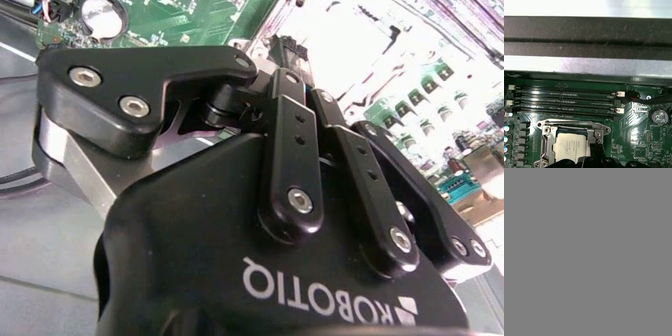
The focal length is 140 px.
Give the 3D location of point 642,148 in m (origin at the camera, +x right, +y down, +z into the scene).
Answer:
(0.072, 0.086, 0.189)

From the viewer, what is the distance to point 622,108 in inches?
6.84

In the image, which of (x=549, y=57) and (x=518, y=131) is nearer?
(x=549, y=57)

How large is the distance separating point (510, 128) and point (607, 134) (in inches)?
5.30

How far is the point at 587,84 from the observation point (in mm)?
193

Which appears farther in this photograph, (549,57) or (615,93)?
(615,93)

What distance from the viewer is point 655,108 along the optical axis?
0.629 feet

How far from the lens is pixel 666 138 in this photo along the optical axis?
190mm

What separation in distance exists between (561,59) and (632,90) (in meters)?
0.157

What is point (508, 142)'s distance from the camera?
0.188 metres

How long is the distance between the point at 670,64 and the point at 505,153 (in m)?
0.224

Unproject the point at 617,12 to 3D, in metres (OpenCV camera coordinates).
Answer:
(0.009, -0.022, 0.045)

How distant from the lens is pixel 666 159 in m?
0.188

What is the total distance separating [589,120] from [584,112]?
14 millimetres

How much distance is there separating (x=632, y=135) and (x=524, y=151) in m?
0.150

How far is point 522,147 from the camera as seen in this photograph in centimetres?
18.3

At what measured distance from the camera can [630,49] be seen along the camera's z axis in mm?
45

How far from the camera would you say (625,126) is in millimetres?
191

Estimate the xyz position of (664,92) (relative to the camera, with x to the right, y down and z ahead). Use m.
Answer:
(0.102, 0.012, 0.194)

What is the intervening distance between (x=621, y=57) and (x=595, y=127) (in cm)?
15.8

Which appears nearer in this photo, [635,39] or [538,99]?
[635,39]
